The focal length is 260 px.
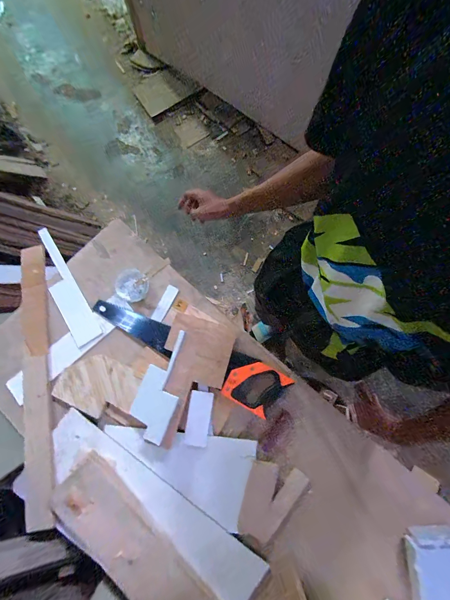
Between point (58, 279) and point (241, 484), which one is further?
point (58, 279)

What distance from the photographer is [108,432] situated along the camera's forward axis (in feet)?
1.98

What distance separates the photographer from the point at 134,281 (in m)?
0.66

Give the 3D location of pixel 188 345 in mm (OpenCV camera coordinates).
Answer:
(-91, 114, 631)

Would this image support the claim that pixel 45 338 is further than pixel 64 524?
Yes

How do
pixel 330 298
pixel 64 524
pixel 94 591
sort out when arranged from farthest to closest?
pixel 94 591
pixel 64 524
pixel 330 298

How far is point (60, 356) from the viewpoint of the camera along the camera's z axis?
0.64 meters

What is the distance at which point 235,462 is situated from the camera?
59.8 centimetres

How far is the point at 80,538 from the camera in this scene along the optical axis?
21.07 inches

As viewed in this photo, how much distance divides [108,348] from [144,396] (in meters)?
0.15

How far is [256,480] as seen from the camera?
1.948 ft

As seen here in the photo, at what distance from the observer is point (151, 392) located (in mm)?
596

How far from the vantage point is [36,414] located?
1.997ft

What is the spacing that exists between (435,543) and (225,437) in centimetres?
49.5

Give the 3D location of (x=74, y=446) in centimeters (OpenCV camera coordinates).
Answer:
(-34.4, 33.5, 58.6)

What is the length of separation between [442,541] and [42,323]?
1.05m

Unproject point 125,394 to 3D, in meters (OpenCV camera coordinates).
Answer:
(-0.241, 0.227, 0.615)

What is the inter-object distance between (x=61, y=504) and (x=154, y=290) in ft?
1.66

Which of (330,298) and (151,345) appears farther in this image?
(151,345)

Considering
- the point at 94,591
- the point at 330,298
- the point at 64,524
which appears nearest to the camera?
the point at 330,298

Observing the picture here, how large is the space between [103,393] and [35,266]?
370mm

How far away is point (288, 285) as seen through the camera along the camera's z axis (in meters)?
0.61

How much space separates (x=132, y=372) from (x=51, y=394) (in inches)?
7.90
